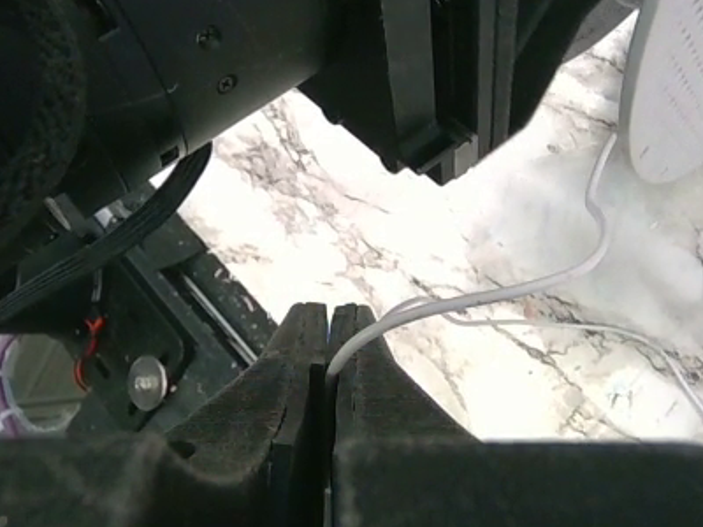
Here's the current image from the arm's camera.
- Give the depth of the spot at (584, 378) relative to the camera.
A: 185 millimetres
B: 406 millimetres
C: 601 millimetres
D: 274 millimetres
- D
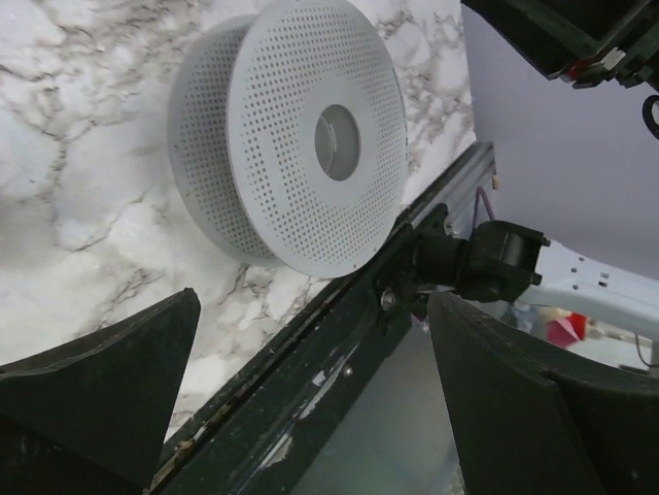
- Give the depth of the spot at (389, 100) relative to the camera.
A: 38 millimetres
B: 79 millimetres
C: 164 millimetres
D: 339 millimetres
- D
